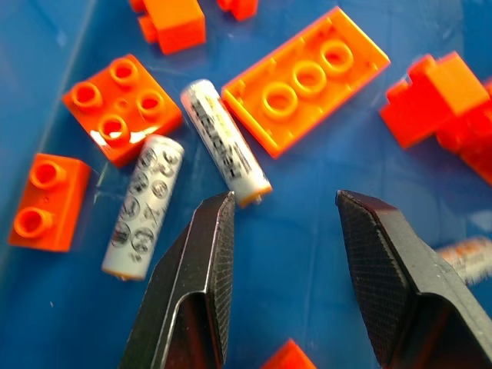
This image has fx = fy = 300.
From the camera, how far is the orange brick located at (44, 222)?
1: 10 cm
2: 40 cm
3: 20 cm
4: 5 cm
1
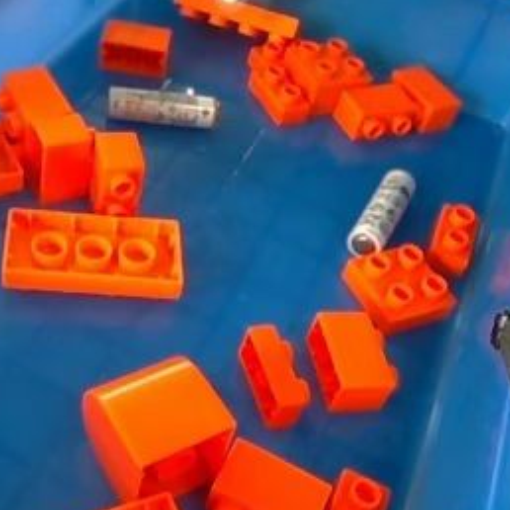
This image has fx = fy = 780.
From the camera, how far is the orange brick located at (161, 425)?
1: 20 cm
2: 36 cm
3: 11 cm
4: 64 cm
1
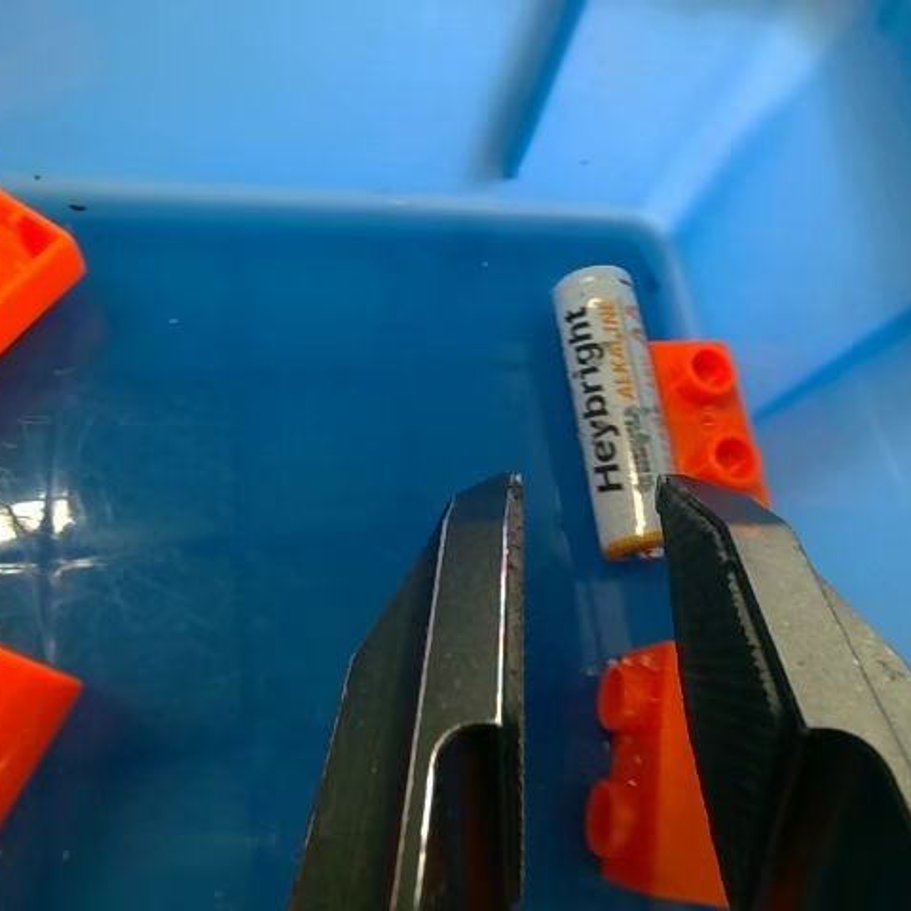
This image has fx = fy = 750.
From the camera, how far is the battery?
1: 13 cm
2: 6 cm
1
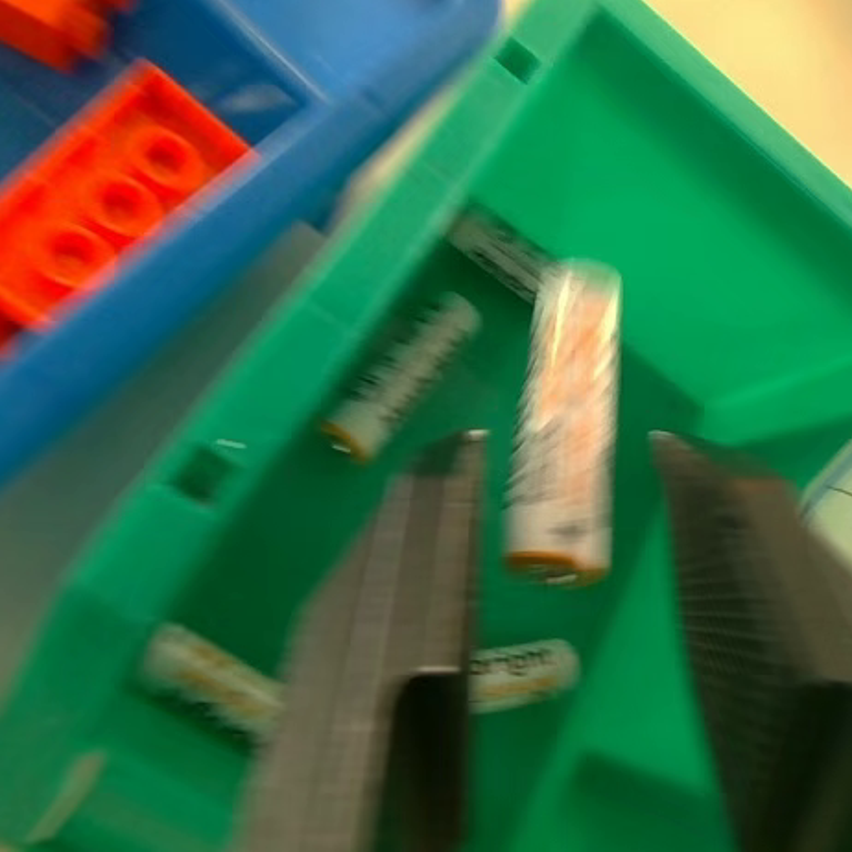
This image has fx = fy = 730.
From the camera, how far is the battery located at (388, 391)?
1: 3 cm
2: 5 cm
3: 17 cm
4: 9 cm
3
